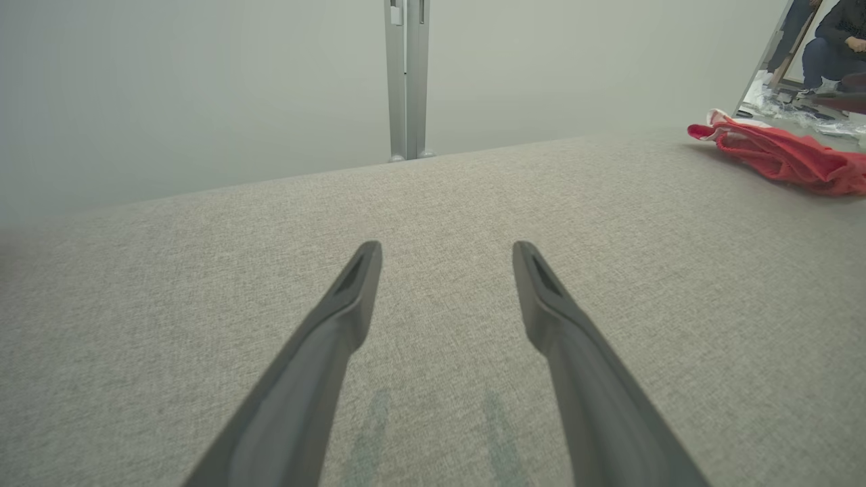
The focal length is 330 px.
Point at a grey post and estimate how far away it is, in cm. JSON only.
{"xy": [413, 82], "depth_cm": 60.0}
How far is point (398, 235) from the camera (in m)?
0.231
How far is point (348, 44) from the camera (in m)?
0.522
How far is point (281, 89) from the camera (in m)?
0.519
